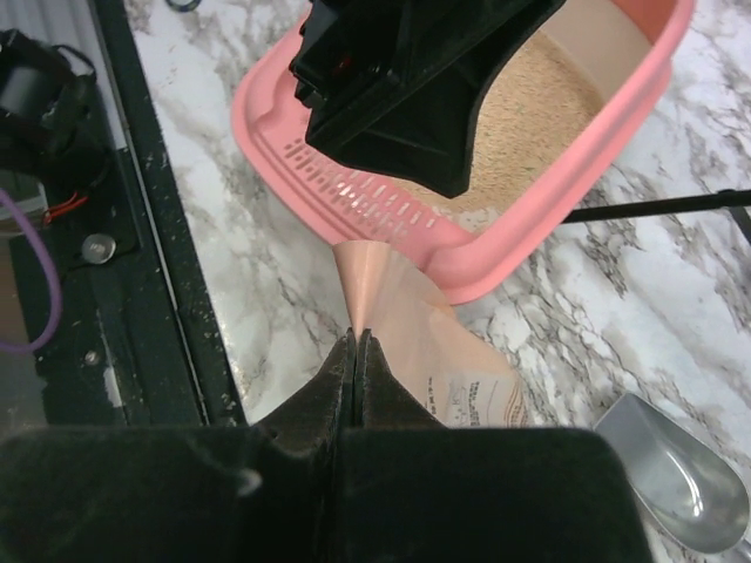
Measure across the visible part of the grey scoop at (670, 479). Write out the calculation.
Physical size ≈ 7.4 cm
Edge pixels: (645, 506), (703, 444)
Size in pixels = sqrt((703 - 645)^2 + (506 - 444)^2) = 85 px
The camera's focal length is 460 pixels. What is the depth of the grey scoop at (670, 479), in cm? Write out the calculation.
Depth = focal length * physical size / size in pixels = 460 * 7.4 / 85 = 40.0 cm
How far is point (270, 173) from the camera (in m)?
0.368
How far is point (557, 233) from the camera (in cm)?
46.3
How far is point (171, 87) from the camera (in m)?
0.476
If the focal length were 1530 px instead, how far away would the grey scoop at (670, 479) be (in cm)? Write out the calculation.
Depth = focal length * physical size / size in pixels = 1530 * 7.4 / 85 = 133.2 cm
